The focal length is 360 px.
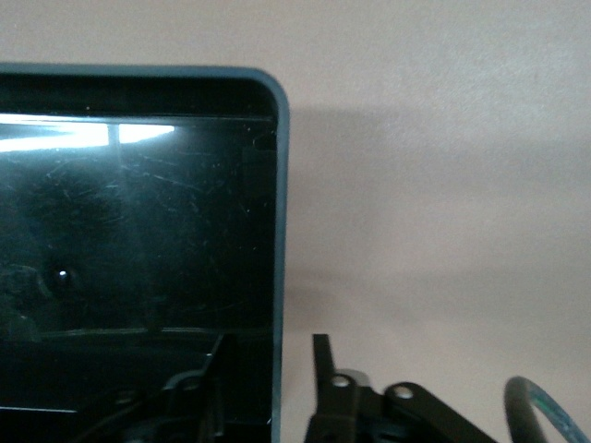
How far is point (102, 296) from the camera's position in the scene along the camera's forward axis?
23.4 cm

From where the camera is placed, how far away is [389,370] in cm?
25.1

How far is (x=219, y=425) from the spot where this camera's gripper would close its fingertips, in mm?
38

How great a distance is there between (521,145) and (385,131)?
8.2cm

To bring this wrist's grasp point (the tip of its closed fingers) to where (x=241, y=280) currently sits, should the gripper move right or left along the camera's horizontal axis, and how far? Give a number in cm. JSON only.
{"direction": "left", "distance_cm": 2.5}

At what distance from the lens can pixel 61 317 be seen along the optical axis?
0.235 meters

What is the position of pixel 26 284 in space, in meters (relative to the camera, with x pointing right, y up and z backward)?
(-0.174, -0.040, -0.227)

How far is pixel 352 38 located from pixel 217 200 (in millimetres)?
122

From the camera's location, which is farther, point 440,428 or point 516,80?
point 516,80

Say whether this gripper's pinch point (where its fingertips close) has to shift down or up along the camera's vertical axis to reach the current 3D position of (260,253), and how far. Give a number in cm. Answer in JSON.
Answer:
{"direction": "up", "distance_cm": 4.1}

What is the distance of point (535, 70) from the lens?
203 millimetres

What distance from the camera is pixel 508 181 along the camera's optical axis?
21.8cm

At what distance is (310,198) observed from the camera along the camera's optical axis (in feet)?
0.741

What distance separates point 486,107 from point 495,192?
5.2 centimetres

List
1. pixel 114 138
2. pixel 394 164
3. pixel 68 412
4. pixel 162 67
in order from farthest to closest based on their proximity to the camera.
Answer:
1. pixel 68 412
2. pixel 394 164
3. pixel 114 138
4. pixel 162 67

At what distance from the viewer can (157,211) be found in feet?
0.701

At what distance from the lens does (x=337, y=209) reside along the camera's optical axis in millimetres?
227

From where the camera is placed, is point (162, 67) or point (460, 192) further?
point (460, 192)

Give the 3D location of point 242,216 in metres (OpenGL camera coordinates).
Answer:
(-0.033, 0.004, -0.210)

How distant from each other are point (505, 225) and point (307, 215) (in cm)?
12.5

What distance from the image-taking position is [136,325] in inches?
9.39

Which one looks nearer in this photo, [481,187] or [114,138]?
[114,138]

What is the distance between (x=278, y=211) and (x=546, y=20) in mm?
188

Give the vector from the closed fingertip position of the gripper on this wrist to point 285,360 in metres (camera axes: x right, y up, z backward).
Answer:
(0.002, -0.038, -0.089)

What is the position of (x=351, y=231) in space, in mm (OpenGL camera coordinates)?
(34, -5, -230)

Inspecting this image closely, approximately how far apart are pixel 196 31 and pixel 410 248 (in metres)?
0.186

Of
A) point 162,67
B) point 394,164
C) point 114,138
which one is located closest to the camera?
point 162,67
